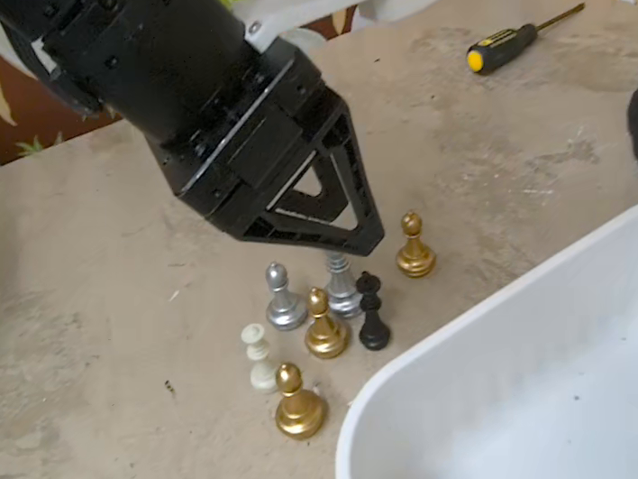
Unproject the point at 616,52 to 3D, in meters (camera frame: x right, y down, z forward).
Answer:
(0.291, -0.170, 0.560)

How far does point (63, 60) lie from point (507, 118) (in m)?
0.391

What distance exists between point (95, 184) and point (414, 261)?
31.1 cm

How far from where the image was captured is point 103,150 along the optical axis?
0.599 metres

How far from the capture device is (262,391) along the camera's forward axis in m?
0.348

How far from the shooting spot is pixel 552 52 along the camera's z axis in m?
0.582

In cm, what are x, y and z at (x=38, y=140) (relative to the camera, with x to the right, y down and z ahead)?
(-29.5, -10.2, 66.3)

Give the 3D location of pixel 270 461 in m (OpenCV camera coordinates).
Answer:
(-0.023, 0.103, 0.319)

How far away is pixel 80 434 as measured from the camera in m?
0.356

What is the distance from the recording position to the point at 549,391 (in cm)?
30.9

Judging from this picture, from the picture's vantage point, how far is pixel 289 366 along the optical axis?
310mm

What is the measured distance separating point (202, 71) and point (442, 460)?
0.198 meters

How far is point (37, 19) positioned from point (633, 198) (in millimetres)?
372

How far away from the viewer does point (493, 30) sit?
2.113 feet

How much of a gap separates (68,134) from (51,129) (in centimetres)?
1.7

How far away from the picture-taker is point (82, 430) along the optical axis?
0.359 metres

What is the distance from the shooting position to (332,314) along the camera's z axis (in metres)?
0.378

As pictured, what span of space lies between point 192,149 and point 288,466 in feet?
0.542
